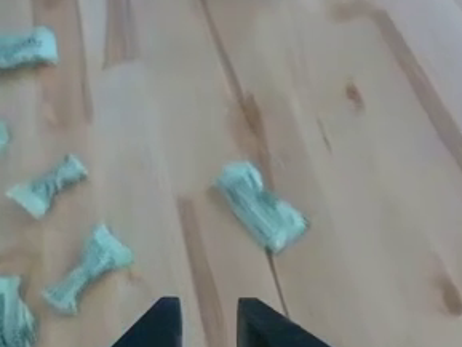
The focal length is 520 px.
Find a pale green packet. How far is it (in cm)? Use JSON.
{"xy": [32, 194], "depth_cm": 33.3}
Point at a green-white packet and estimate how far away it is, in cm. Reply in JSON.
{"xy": [274, 221], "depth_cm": 29.8}
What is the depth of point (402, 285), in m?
0.271
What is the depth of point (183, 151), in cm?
34.0
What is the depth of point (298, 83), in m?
0.349
